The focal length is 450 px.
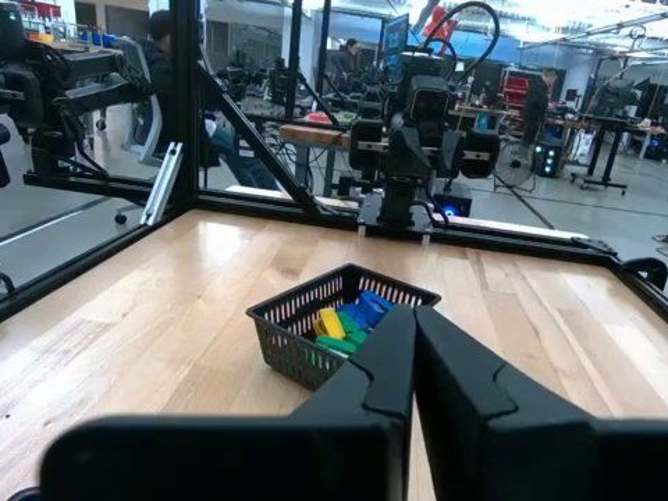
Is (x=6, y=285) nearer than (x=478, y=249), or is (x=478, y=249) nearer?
(x=6, y=285)

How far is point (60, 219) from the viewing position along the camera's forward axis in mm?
2623

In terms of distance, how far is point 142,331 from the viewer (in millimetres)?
432

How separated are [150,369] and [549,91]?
187.34 inches

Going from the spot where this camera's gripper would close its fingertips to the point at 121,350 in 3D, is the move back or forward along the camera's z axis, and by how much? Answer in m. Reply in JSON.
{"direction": "forward", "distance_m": 0.296}

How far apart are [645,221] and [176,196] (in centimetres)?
402.6

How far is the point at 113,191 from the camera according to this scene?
80.9 cm

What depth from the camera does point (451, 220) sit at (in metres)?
0.815

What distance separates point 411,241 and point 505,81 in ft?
13.331

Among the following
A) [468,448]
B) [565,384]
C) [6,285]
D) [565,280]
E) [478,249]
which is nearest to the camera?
[468,448]

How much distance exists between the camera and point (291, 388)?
37.2cm

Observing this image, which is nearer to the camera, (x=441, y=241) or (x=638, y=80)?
(x=441, y=241)

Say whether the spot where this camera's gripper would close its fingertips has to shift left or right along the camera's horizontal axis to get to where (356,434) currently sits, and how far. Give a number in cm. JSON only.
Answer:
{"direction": "left", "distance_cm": 1.8}

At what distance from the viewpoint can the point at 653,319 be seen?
54.9cm

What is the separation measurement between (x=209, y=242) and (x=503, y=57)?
14.726ft

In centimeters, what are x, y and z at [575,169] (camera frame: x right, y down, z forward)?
(255.8, -86.0, 455.0)

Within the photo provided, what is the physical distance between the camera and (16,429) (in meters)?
0.313

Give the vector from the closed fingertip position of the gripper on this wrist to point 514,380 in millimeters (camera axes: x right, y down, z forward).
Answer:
(7, 1, -41)

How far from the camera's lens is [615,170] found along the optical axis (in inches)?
181.19

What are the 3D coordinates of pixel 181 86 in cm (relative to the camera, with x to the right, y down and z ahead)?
(-23.4, -25.4, 72.2)

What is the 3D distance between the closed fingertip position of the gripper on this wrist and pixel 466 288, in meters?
0.505

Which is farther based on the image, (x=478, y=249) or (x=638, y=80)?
(x=638, y=80)

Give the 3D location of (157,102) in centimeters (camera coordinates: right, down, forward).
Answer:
(-28.2, -24.0, 75.6)

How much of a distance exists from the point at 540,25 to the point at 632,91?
110.0 centimetres

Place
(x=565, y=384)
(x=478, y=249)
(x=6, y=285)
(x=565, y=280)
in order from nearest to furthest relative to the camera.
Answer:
1. (x=565, y=384)
2. (x=6, y=285)
3. (x=565, y=280)
4. (x=478, y=249)

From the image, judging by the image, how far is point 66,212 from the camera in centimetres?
270.8

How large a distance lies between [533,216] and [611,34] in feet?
7.508
